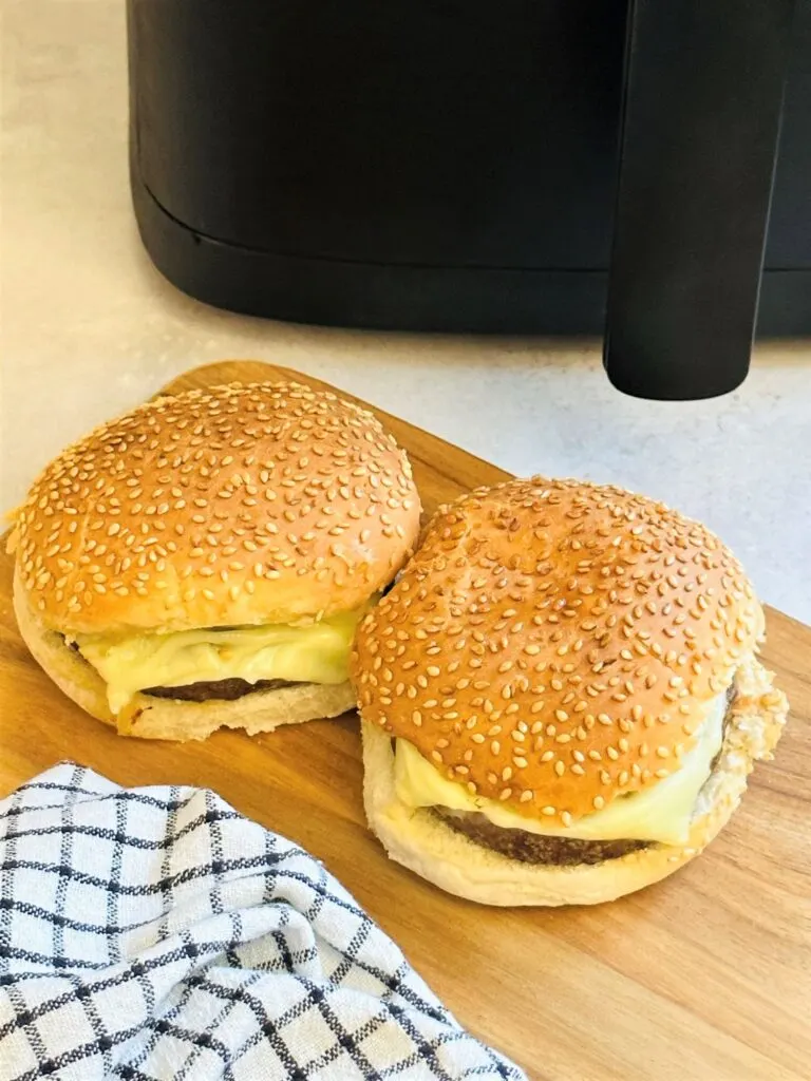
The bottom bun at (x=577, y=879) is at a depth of 484 mm.
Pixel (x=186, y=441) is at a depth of 536 mm.
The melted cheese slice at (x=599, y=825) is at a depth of 477 mm.
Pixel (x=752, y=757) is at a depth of 507 mm.
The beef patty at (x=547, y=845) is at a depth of 484 mm.
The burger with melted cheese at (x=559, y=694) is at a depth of 482 mm.
